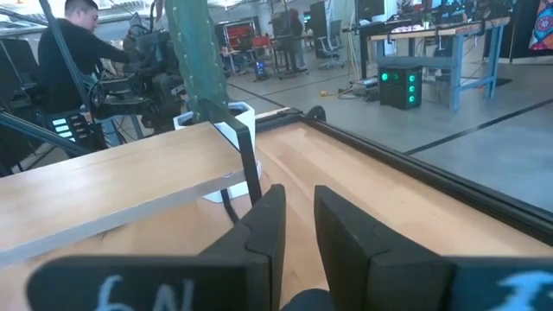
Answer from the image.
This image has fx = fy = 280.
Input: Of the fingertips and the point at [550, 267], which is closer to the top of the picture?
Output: The fingertips
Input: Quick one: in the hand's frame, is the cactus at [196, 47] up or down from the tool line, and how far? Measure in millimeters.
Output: 58 millimeters up
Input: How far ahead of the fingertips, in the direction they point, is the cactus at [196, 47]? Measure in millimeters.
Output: Approximately 366 millimeters
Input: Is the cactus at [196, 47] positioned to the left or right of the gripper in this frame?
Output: Left
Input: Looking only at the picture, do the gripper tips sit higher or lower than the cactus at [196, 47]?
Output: Lower
